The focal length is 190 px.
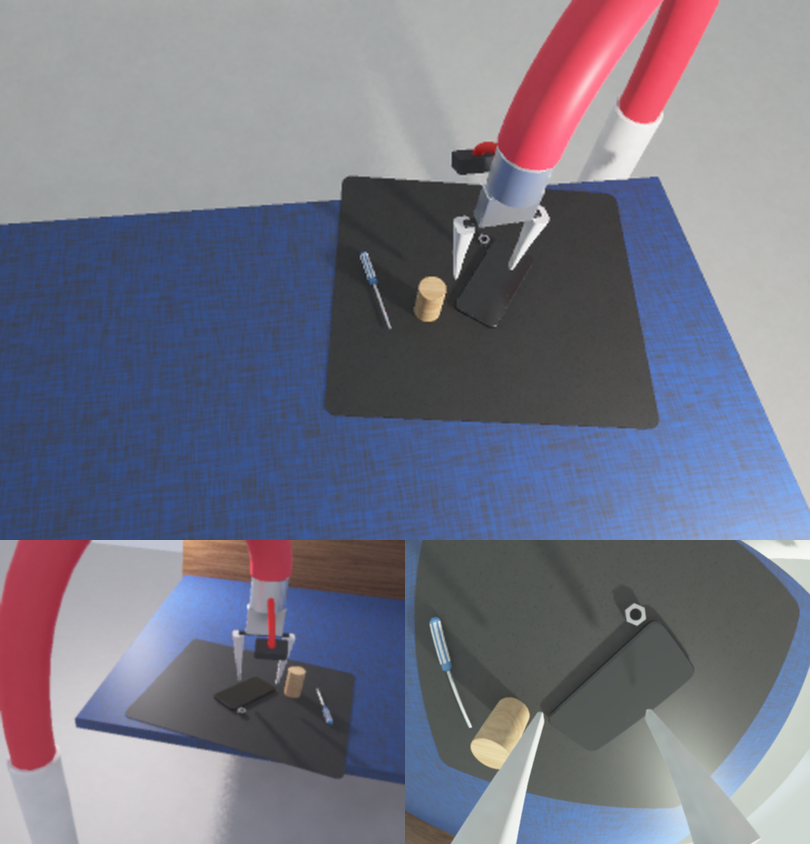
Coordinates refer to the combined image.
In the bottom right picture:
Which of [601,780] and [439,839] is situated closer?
[601,780]

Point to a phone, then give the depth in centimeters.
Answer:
(624, 688), 17.7 centimeters

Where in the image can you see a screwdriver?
[445, 657]

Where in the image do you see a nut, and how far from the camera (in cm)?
[640, 614], 14.9 cm

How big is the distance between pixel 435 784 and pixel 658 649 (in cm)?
50.5

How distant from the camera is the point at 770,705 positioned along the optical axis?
227mm

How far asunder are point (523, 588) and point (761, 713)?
343mm

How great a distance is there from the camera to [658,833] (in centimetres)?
41.5

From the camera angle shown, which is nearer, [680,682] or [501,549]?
[501,549]

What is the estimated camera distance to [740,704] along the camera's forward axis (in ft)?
0.704

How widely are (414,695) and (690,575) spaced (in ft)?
1.167

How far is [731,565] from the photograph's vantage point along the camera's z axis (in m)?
0.134

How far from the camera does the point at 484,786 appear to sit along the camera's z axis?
26.3 cm

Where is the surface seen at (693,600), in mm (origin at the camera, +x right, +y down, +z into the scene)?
(81, -81, 150)

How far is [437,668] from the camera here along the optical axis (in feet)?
0.505

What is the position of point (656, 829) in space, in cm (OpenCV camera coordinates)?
(13.9, 34.8, 39.6)

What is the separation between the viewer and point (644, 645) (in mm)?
159

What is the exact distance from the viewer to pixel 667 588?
144 millimetres

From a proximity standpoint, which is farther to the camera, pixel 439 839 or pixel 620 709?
pixel 439 839

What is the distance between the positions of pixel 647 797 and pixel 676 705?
18.8 centimetres

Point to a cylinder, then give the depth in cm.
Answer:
(500, 733), 13.7 cm
